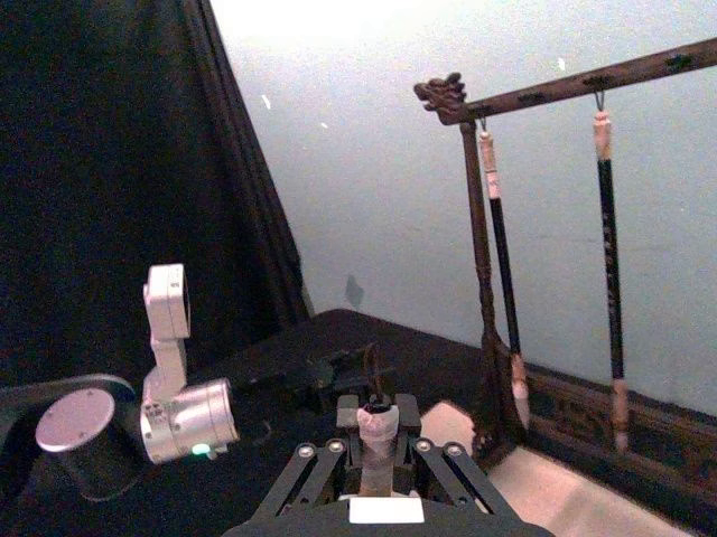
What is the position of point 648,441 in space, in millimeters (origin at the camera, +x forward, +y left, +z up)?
(320, -214, -127)

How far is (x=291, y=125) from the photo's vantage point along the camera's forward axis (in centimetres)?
84.2

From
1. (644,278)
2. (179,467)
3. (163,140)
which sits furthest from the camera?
(163,140)

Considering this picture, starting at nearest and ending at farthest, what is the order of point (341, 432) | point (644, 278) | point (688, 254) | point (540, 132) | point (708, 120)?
point (341, 432)
point (708, 120)
point (688, 254)
point (644, 278)
point (540, 132)

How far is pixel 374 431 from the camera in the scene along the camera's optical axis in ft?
0.464

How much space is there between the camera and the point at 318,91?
73.8cm

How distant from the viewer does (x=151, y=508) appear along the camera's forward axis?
1.703 ft

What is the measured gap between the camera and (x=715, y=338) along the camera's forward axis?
0.409m

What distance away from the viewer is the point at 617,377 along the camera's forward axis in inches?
12.03

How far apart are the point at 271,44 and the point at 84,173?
415mm

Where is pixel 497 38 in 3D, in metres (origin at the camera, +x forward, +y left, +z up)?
(0.467, -0.151, 0.246)

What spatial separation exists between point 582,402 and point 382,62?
1.607ft

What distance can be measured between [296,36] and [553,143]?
1.586ft

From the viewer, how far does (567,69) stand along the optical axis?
1.390 ft

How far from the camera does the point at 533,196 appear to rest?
503mm

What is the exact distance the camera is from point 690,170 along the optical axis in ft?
1.233

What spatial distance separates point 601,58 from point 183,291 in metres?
0.410

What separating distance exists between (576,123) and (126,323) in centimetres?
83.3

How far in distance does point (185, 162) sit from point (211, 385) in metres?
0.651

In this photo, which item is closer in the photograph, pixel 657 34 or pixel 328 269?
pixel 657 34

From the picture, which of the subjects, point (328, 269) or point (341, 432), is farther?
point (328, 269)

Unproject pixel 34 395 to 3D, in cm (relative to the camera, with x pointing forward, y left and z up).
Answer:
(36.8, 27.1, -10.7)

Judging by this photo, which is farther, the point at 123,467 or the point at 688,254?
the point at 688,254
